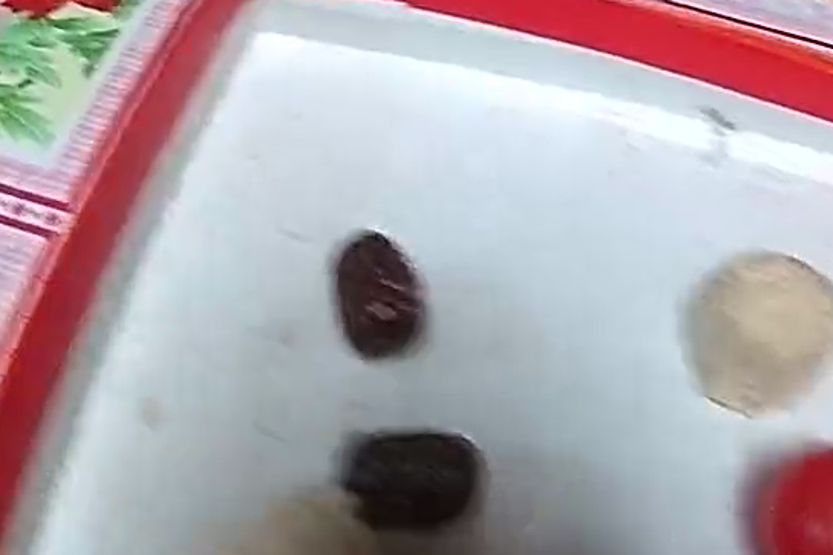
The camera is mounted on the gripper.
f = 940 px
Prompt: If air were blown at the pale round from the photo's middle outward, which way would the pale round be pushed, right or left?
Response: Right

Prompt: Suppose the planner flips the frame vertically. Which side, left or right, holds the pale round?
Response: Right

